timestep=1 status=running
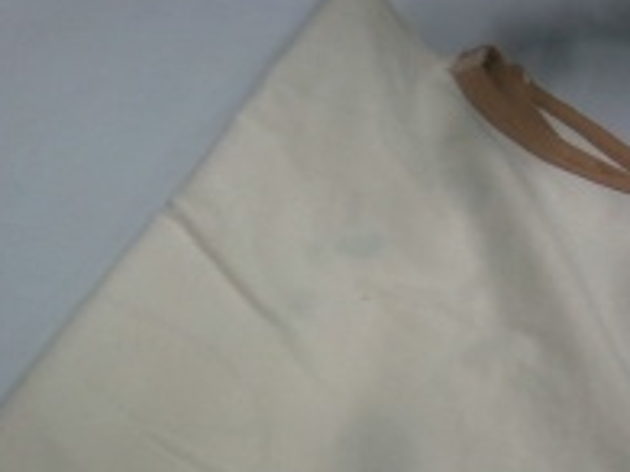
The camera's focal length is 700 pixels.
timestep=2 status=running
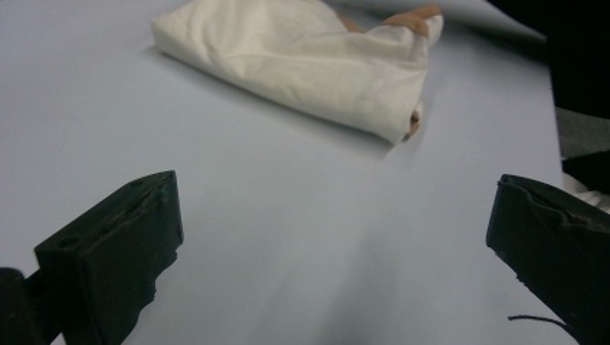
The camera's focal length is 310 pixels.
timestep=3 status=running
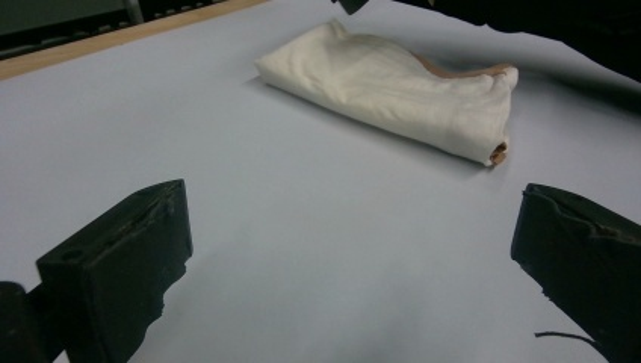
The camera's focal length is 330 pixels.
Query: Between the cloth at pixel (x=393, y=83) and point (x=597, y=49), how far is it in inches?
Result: 7.7 in
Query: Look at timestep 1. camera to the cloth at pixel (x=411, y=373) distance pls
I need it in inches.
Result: 8.2 in
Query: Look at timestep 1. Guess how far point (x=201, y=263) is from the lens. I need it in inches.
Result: 9.0 in
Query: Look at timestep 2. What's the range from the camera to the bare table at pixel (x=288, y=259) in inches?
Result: 5.9 in
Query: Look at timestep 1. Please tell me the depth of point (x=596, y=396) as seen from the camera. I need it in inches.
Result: 8.4 in
